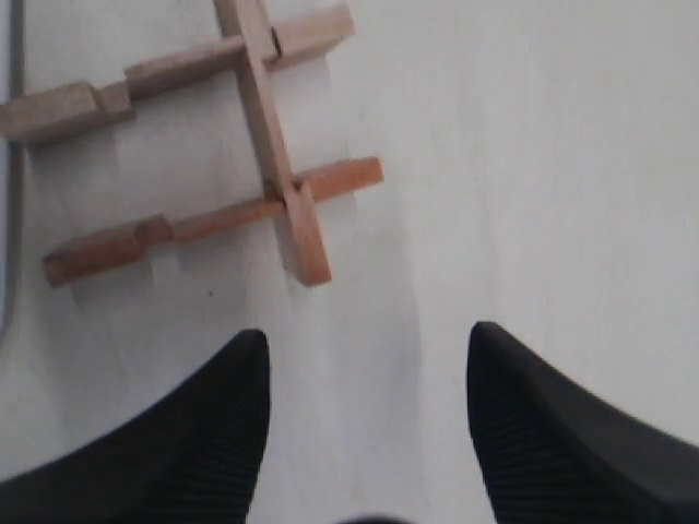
[request] How far is the surface at (36, 266) from where the picture was taken?
[reply] 12.9 cm
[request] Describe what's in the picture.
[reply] Notched reddish-brown wooden pieces are joined crosswise on a pale surface, with two dark gripper fingers at the bottom edge.
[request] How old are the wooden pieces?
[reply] I can't tell their age from a photo.
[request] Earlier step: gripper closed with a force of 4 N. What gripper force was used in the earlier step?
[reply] It was 4 N.
[request] I'd like to know which is nearer the camera: the surface at (203, 407) or the wooden lattice puzzle at (267, 122).
[reply] the surface at (203, 407)
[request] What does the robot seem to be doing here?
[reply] assembling or handling interlocking wooden pieces
